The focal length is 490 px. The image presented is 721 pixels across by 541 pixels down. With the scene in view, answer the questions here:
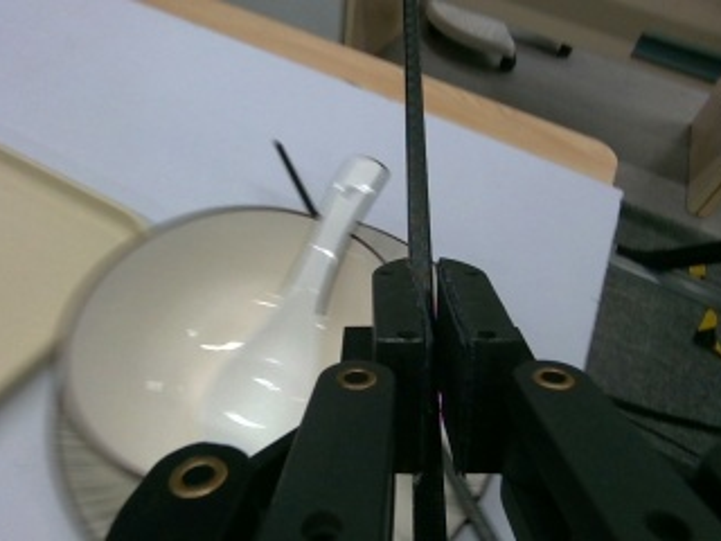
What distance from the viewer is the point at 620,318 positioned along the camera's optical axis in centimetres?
112.7

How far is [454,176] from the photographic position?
0.343 meters

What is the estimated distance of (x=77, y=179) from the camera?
0.304 metres

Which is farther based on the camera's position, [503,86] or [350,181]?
[503,86]

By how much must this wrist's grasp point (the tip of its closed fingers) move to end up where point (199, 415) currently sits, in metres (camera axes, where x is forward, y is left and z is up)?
(0.069, 0.072, -0.047)

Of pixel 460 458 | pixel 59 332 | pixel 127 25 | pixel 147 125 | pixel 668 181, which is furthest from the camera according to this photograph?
pixel 668 181

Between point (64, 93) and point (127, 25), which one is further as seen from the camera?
point (127, 25)

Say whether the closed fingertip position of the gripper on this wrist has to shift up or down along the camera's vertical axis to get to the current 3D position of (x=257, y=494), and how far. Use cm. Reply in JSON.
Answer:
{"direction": "down", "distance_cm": 2.0}

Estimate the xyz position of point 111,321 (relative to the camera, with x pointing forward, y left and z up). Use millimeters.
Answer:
(176, 87, -18)

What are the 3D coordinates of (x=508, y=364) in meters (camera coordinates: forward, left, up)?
(0.075, -0.023, -0.015)

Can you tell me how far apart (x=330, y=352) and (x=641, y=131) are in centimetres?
180.1

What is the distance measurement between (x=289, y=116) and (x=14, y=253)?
0.199 m

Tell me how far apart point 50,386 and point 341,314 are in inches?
5.32

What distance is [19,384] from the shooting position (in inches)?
8.52

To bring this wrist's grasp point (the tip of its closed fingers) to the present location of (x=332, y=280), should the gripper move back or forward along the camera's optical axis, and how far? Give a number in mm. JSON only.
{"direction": "forward", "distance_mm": 79}

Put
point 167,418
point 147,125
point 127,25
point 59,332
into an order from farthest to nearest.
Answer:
1. point 127,25
2. point 147,125
3. point 59,332
4. point 167,418

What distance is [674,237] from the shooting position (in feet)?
4.316

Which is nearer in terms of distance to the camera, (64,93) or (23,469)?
(23,469)

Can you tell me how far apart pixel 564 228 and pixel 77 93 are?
356 mm

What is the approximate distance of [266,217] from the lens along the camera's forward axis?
7.83 inches

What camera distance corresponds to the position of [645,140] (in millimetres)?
1593

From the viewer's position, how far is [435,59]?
174.9cm

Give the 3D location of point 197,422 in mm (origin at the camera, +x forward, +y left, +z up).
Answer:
(179, 59, -55)

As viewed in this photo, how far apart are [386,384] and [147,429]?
0.132m

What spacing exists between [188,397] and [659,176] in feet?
5.505

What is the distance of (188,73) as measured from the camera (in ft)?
1.297

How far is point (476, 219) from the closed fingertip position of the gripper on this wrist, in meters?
0.217
